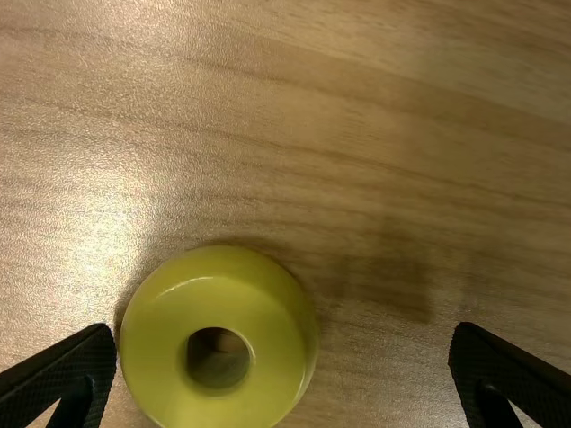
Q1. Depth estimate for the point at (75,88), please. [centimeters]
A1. 8.6

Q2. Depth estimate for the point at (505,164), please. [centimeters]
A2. 9.4

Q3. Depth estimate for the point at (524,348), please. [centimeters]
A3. 10.3

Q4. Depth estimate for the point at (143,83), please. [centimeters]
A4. 8.6

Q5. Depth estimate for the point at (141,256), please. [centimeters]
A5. 9.3

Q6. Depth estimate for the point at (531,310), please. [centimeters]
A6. 10.1

